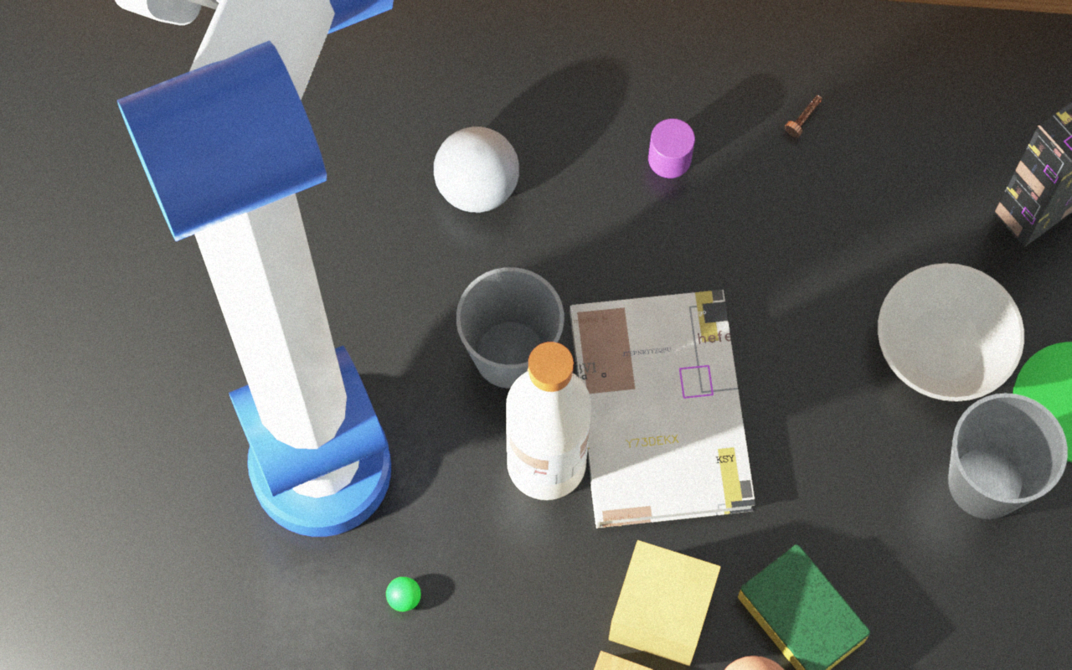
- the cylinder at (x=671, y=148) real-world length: 5 centimeters
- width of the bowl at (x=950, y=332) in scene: 11 centimeters
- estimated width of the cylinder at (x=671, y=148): 3 centimeters
